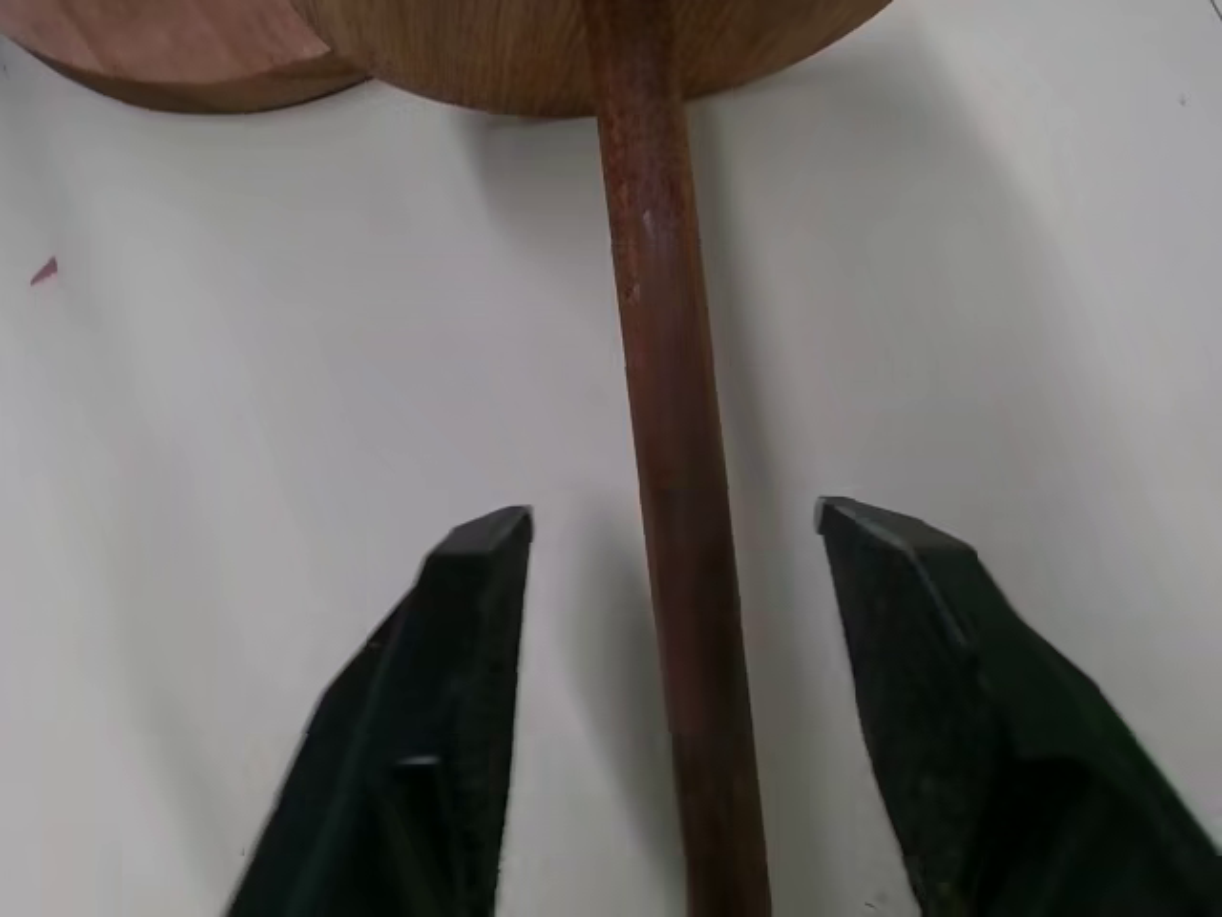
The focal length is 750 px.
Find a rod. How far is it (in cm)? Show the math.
Location: (650, 249)
Edges: (637, 463), (722, 453)
Span in the image = √((722 - 637)² + (463 - 453)²) = 86 px
Real span ≈ 1.2 cm
Distance = focal length × real span / span in the image = 750 × 1.2 / 86 = 10.5 cm
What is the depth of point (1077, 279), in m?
0.139
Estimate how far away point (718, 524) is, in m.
0.100
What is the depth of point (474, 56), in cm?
11.4
